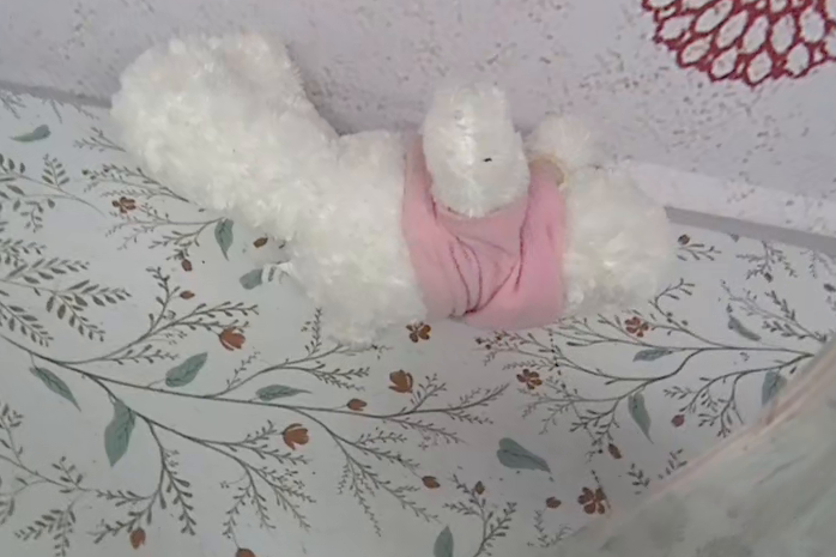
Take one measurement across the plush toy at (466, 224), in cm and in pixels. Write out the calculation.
Actual span ≈ 30.4 cm
Opposite edges: (124, 149), (667, 269)
Span in the image = √((667 − 124)² + (269 − 149)²) = 556 px
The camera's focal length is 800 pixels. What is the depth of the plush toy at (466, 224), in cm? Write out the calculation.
Distance = focal length × actual span / span in the image = 800 × 30.4 / 556 = 43.7 cm
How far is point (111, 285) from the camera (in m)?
0.495
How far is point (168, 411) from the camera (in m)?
0.453
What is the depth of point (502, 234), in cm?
42.1
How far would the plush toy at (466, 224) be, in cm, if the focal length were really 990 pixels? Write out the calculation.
Distance = focal length × actual span / span in the image = 990 × 30.4 / 556 = 54.1 cm
